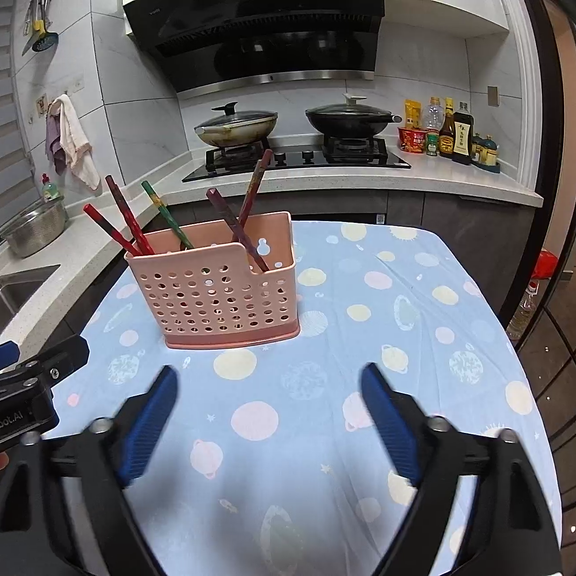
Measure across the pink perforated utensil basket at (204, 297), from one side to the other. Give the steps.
Real size: about 15.9 cm
Edges: (205, 222), (223, 347)
Apparent size = sqrt((223 - 205)^2 + (347 - 222)^2) = 126 px
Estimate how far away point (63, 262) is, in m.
0.515
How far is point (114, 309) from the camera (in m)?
0.433
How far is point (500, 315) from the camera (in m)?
0.924
